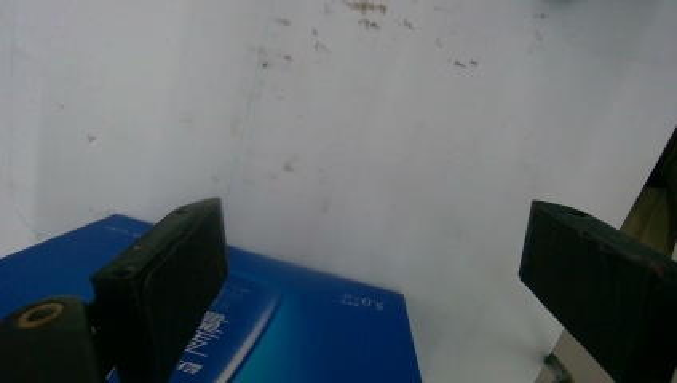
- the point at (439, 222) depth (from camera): 0.269 metres.
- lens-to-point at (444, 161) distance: 0.258 metres.
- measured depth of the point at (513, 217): 0.266 metres.
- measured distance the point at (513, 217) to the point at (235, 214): 0.217 metres.
